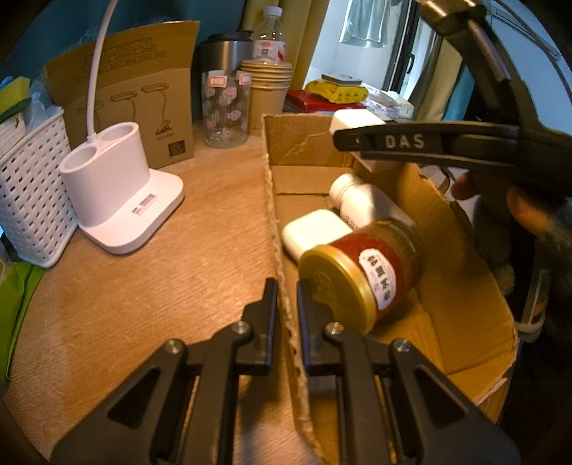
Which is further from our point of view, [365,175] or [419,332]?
[365,175]

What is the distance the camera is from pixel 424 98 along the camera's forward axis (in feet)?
2.71

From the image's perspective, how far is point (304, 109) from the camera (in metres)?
0.37

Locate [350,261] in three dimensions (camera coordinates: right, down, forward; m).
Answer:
(0.030, 0.014, 0.097)

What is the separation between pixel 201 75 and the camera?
10.33 inches

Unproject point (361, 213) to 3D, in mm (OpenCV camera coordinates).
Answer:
(58, -13, 158)

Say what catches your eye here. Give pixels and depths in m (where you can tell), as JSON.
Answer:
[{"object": "brown carton", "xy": [143, 104], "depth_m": 0.167}, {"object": "glass jar", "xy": [225, 107]}, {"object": "gold lid", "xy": [361, 275], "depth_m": 0.093}, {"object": "white case", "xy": [314, 231], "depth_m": 0.154}, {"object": "white basket", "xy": [28, 193]}, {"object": "white bottle", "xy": [361, 204], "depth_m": 0.159}]

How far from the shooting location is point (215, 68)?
252 mm

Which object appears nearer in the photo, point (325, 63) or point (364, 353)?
point (364, 353)

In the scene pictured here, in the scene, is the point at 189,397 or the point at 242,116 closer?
the point at 189,397

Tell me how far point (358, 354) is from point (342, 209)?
0.12m

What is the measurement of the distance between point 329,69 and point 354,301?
271.6 cm

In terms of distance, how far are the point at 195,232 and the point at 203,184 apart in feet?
0.23

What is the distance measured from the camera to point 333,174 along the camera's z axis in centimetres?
24.6

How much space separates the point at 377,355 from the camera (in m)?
0.07

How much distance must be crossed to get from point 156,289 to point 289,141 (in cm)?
19.5

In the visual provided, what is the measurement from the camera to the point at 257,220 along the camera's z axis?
0.19 metres

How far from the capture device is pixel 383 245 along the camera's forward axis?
107mm
